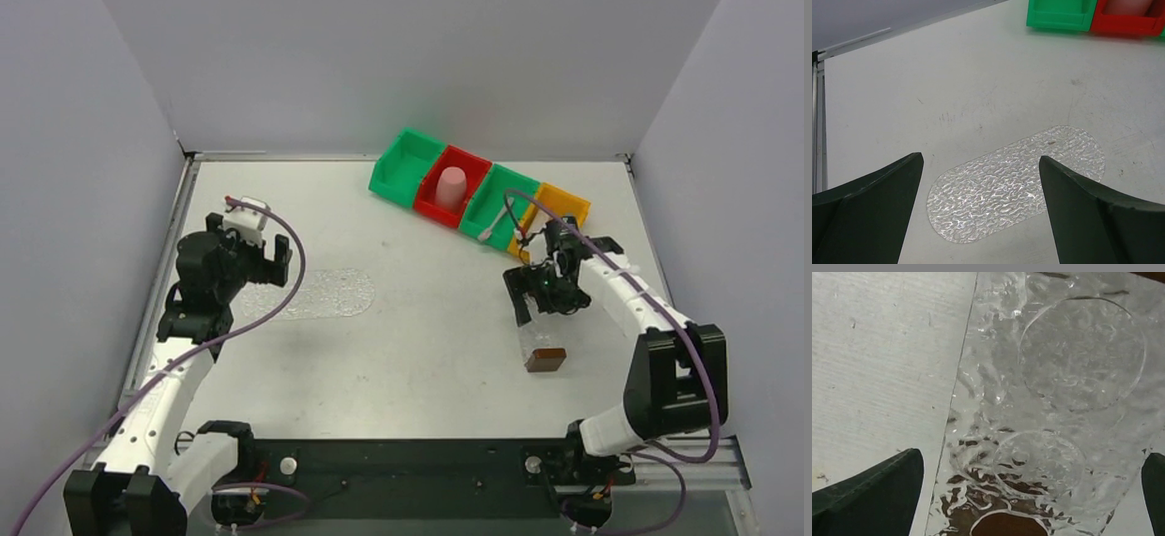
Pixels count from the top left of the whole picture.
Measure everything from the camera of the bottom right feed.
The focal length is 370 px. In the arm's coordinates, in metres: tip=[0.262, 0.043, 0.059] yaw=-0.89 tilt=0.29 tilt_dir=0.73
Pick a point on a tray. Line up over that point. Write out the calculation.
Tray: pixel (1064, 377)
Going straight down, the gripper lands at: (1030, 459)
Offset right in the image ≈ 0.011 m
Offset up in the image ≈ 0.042 m
Image right, in the arm's axes = (cos(yaw), sin(yaw)) = (cos(-0.89), sin(-0.89)) = (0.629, -0.777)
Image up, in the arm's axes = (-sin(yaw), cos(yaw)) = (0.777, 0.629)
Move = offset right × image right + offset up × image up = 0.011 × (0.629, -0.777) + 0.042 × (0.777, 0.629) = (0.040, 0.018) m
New position = tip + move = (0.262, 0.043) + (0.040, 0.018) = (0.302, 0.061) m
Distance to move = √(0.040² + 0.018²) = 0.044 m
Lined up before the move (within 0.02 m)? 0.044 ≥ 0.02, so no
